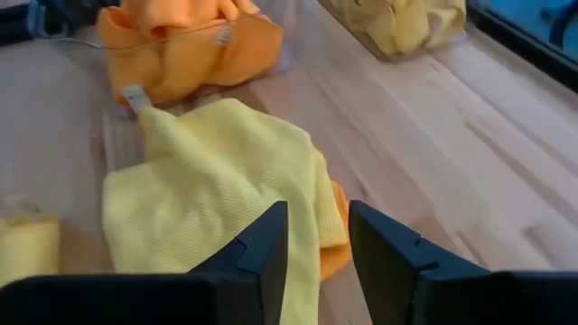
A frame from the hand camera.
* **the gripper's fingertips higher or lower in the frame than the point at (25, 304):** higher
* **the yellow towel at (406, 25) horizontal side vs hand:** right
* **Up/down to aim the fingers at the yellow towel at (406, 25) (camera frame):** up
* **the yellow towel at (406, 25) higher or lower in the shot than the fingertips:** higher
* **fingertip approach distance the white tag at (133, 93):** 8.8 in
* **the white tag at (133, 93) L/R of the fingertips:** left
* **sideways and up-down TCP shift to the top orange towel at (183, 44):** left 4.8 in, up 2.5 in
